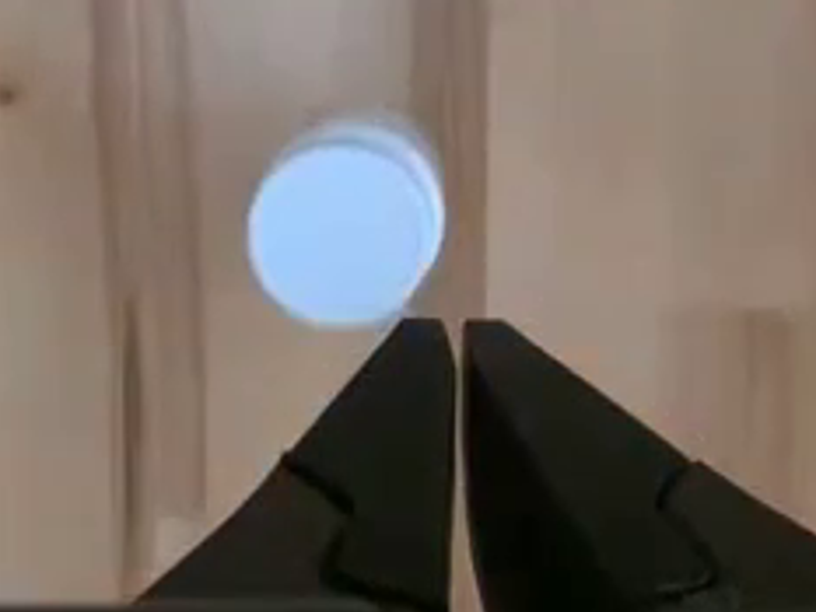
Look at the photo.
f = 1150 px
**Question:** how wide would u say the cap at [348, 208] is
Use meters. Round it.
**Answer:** 0.04 meters

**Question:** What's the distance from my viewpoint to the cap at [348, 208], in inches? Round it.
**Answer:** 9 inches

